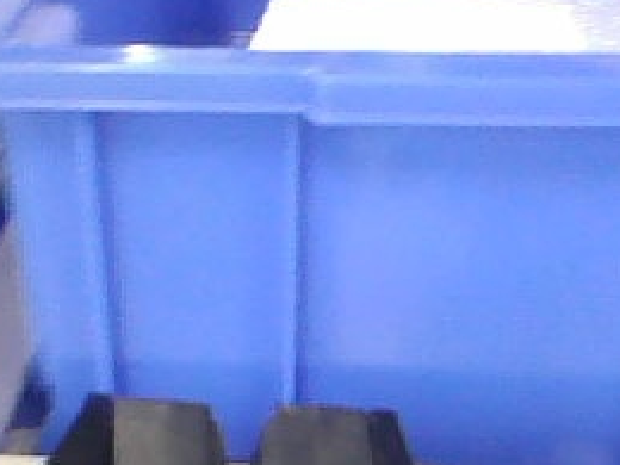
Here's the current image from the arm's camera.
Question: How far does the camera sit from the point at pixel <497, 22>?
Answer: 628 millimeters.

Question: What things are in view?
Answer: Blue plastic bin, white area behind it, dark gripper fingers

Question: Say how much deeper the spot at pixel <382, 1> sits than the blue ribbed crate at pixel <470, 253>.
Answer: 243 millimeters.

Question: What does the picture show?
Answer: A close, blurry view of the side of a blue plastic bin with a thick rim and vertical ribs, with two dark gripper fingertips at the bottom edge and a bright white area beyond the rim.

